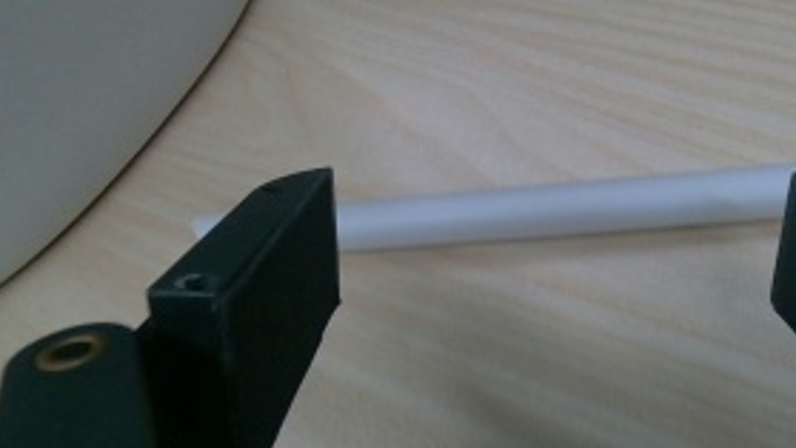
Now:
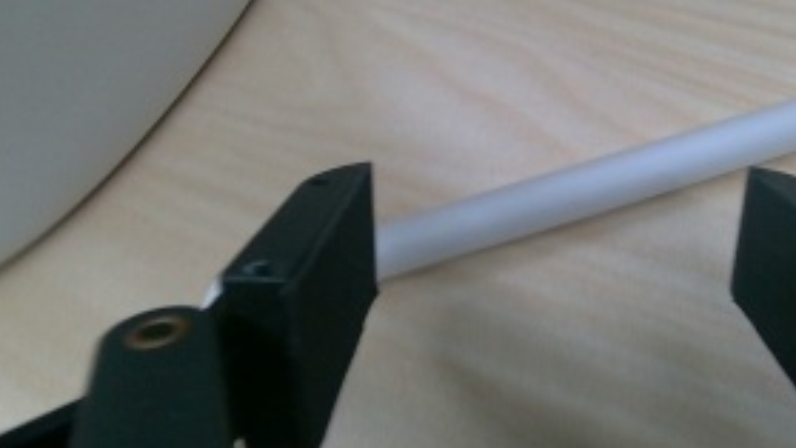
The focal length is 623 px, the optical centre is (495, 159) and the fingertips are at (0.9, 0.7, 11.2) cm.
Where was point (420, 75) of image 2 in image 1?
[371, 117]
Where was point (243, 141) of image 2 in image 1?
[205, 181]
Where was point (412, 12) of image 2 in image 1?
[368, 57]
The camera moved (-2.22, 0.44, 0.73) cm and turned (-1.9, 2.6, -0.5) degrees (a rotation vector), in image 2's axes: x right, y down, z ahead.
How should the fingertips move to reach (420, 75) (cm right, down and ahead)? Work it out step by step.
Same point in image 1: (371, 117)
Lens distortion: small
Corrected for the turn = (371, 117) rotated by (1.9, -2.6, 0.5) degrees = (341, 94)
Disparity in x = 341 - 420 = -79 px
Pixels from centre = 341 - 495 = -154 px
Depth = (focal length × move right - pixels from centre × move ahead) / disparity = (623 × (-2.22) - (-154) × 0.73) / (-79) = (-1383.06 - (-112.42)) / (-79) = -1270.64 / (-79) = 16.1 cm
Right of the camera = (x - centre x) × depth / focal length = (420 - 495) × 16.1 / 623 = -1.9 cm
Down from the camera = (y - centre y) × depth / focal length = (75 - 159) × 16.1 / 623 = -2.2 cm
Offset = (right, down, depth) - fingertips = (-1.9, -2.2, 16.1) - (0.9, 0.7, 11.2) = (-2.8, -2.9, 4.9) cm
Would closing now pinch that exact spot? no
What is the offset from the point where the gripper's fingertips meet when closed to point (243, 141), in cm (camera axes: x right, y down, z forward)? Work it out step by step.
Same point in image 1: (205, 181)
Lens distortion: small
Corrected for the turn = (205, 181) rotated by (1.9, -2.6, 0.5) degrees = (170, 158)
Disparity in x = 170 - 243 = -73 px
Pixels from centre = 170 - 495 = -325 px
Depth = (focal length × move right - pixels from centre × move ahead) / disparity = (623 × (-2.22) - (-325) × 0.73) / (-73) = (-1383.06 - (-237.25)) / (-73) = -1145.81 / (-73) = 15.7 cm
Right of the camera = (x - centre x) × depth / focal length = (243 - 495) × 15.7 / 623 = -6.4 cm
Down from the camera = (y - centre y) × depth / focal length = (141 - 159) × 15.7 / 623 = -0.5 cm
Offset = (right, down, depth) - fingertips = (-6.4, -0.5, 15.7) - (0.9, 0.7, 11.2) = (-7.3, -1.2, 4.5) cm
Would closing now pinch that exact spot? no
